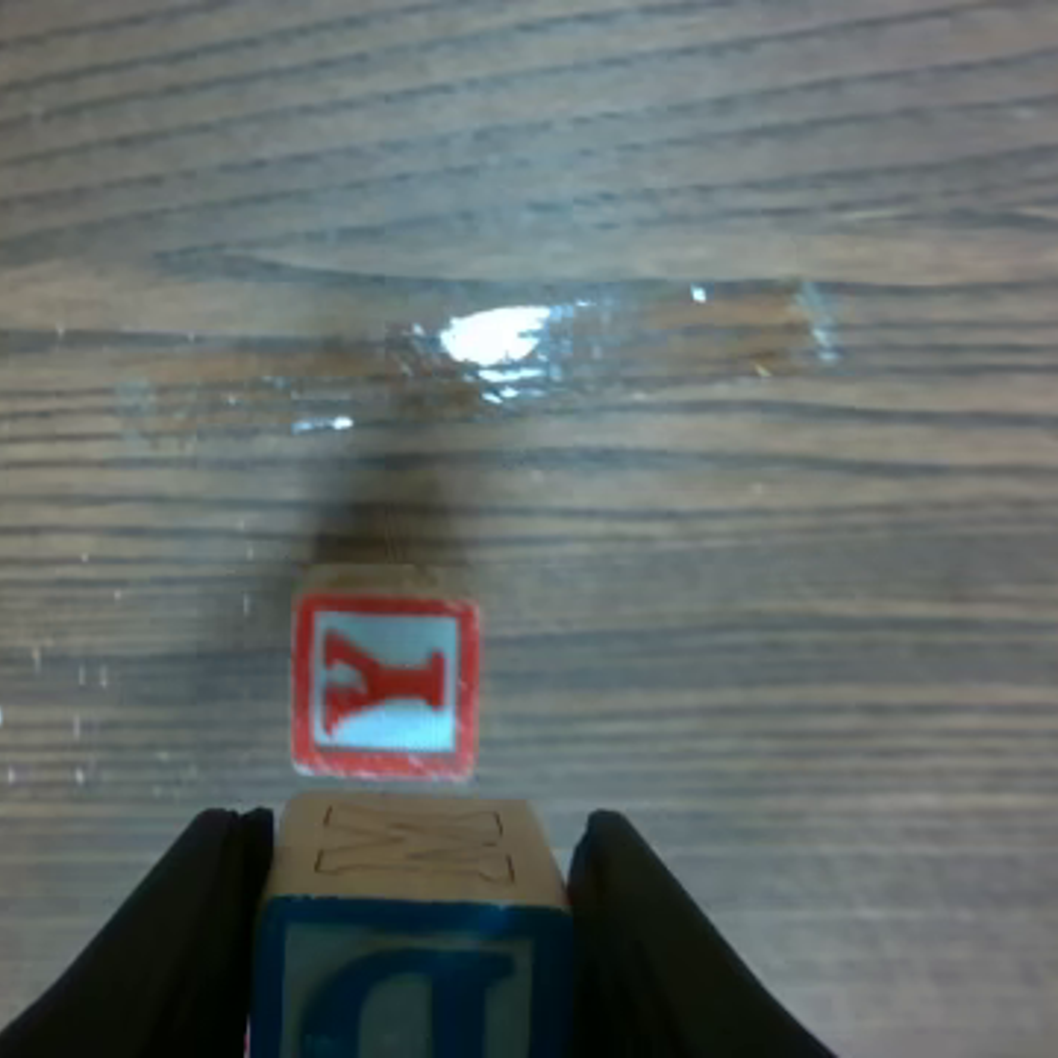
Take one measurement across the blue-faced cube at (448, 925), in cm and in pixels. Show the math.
Real span ≈ 2.5 cm
Endpoints: (260, 925), (568, 925)
Apparent span = 568 - 260 = 308 px
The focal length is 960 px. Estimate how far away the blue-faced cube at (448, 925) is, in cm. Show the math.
Depth = focal length × real span / apparent span = 960 × 2.5 / 308 = 7.8 cm
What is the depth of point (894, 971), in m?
0.186
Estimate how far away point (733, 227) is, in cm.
17.1
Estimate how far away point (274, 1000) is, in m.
0.076
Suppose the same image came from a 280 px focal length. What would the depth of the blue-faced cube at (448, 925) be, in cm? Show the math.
Depth = focal length × real span / apparent span = 280 × 2.5 / 308 = 2.3 cm
